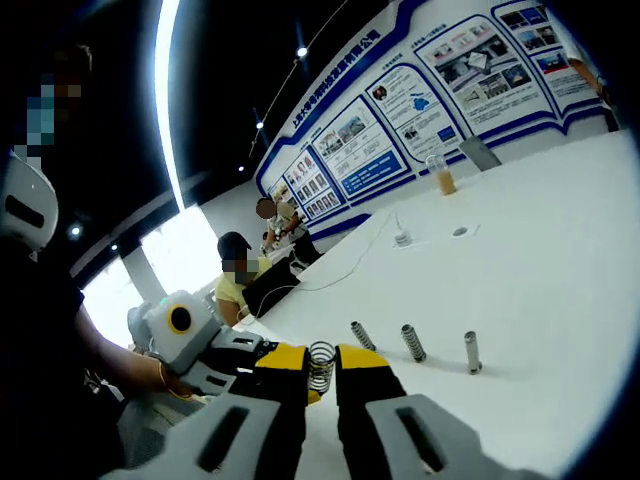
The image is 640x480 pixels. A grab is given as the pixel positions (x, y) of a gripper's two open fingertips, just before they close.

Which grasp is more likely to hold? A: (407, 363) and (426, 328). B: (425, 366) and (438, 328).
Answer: A

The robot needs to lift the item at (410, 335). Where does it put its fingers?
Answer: [[399, 358], [427, 331]]

